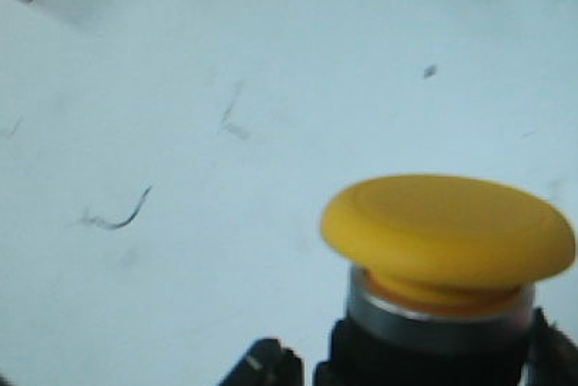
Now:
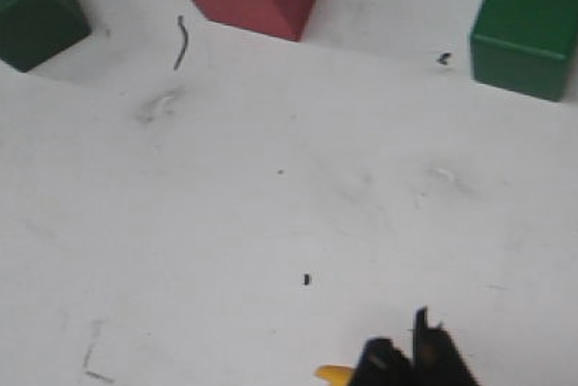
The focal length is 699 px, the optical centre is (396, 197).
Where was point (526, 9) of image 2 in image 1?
out of view
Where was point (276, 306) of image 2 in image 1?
[395, 93]
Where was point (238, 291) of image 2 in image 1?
[362, 74]
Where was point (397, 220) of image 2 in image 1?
[525, 24]
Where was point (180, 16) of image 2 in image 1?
out of view
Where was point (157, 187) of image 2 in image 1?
out of view
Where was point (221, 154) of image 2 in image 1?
out of view
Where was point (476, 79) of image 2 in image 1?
out of view
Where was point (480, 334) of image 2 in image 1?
out of view
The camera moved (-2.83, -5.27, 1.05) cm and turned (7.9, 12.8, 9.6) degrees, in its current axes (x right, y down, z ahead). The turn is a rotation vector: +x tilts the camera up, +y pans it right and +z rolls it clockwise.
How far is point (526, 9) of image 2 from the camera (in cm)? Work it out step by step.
In image 1: out of view, so can't triangulate
Depth ≈ 33.1 cm
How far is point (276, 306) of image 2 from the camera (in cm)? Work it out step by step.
In image 1: (395, 93)
Lens distortion: small
Without the rotation = (395, 93) rotated by (-7.9, -12.8, -9.6) degrees = (228, 203)
Disparity in y = 203 - 306 = -103 px
Pixels from centre = 203 - 197 = 6 px
Depth = (focal length * move down - pixels from centre * move ahead) / disparity = (699 * (-5.27) - 6 * 1.05) / (-103) = (-3683.73 - 6.3) / (-103) = -3690.03 / (-103) = 35.8 cm
